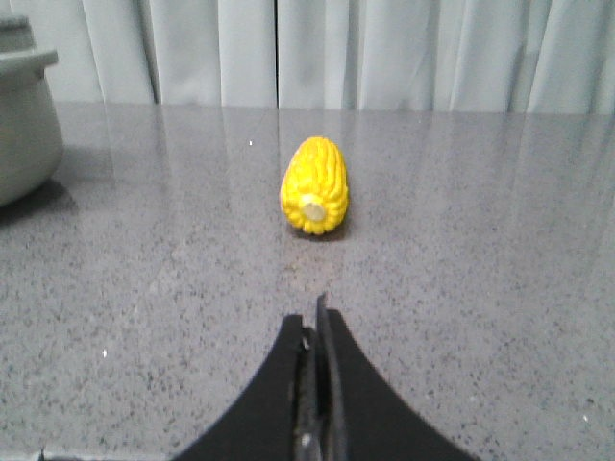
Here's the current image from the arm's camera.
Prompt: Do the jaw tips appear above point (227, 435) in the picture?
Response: Yes.

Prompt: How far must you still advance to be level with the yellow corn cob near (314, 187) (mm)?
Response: About 225 mm, forward only.

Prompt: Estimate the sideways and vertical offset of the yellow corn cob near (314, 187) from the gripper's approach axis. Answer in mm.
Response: Shift 3 mm right and 26 mm down.

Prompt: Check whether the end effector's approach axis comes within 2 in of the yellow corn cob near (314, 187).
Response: Yes

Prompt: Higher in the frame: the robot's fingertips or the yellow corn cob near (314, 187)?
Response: In the frame, the yellow corn cob near (314, 187) appears higher than the robot's fingertips.

